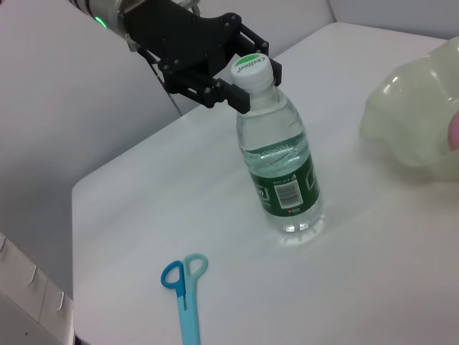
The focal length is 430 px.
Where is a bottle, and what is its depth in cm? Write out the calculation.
Location: (271, 134)
Edges: (242, 152), (305, 133)
Apparent size = sqrt((305 - 242)^2 + (152 - 133)^2) = 66 px
Physical size: about 5.7 cm
Distance from the camera = focal length * physical size / apparent size = 430 * 5.7 / 66 = 37.1 cm
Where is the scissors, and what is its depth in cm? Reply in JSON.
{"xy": [183, 287], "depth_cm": 44.7}
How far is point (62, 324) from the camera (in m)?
1.778
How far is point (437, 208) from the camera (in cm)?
38.5
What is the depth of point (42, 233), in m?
0.856
